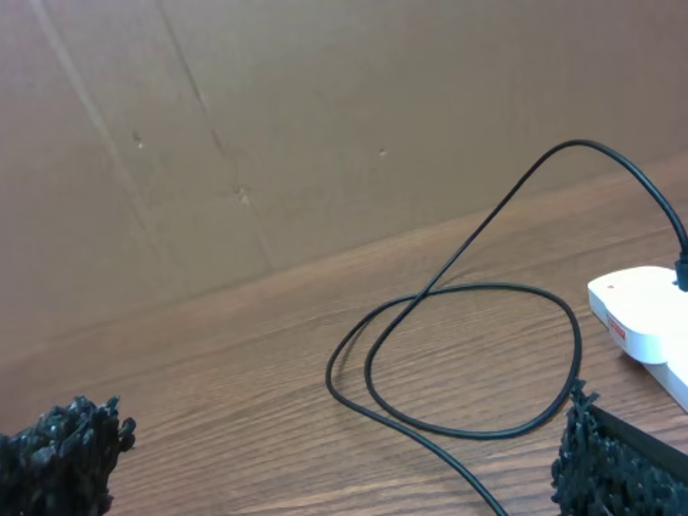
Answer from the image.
**Question:** How far does the camera sit from the spot at (131, 138)?
A) 59.2 cm
B) 30.3 cm
**Answer:** A)

**Question:** What is the depth value of the spot at (3, 245)?
A) 117.6 cm
B) 375.5 cm
C) 210.2 cm
D) 65.8 cm
**Answer:** D)

**Question:** Depth-wise, the spot at (376, 426) or the spot at (277, 267): which comes first?
A) the spot at (277, 267)
B) the spot at (376, 426)
**Answer:** B)

**Question:** How much distance separates the camera from the spot at (680, 480)?
A) 19.8 cm
B) 6.4 cm
C) 11.2 cm
**Answer:** B)

**Question:** Depth estimate for the spot at (552, 91), please.
A) 8.6 cm
B) 16.1 cm
C) 56.0 cm
D) 30.0 cm
**Answer:** C)

**Question:** Please report the distance between the lens and the spot at (56, 476).
A) 7.6 cm
B) 5.2 cm
**Answer:** A)

